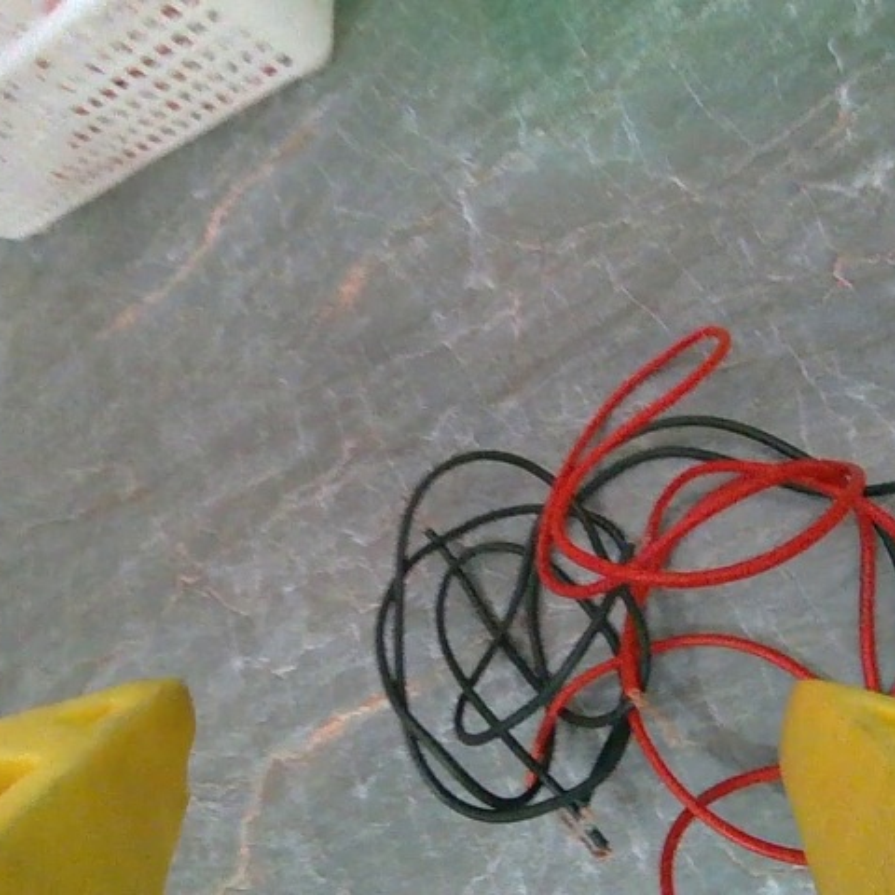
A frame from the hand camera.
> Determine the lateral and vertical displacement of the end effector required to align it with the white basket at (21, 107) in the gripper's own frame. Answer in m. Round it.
left: 0.21 m / up: 0.07 m
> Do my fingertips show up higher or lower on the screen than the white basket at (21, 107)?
lower
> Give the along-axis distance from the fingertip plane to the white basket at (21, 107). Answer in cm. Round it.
29 cm
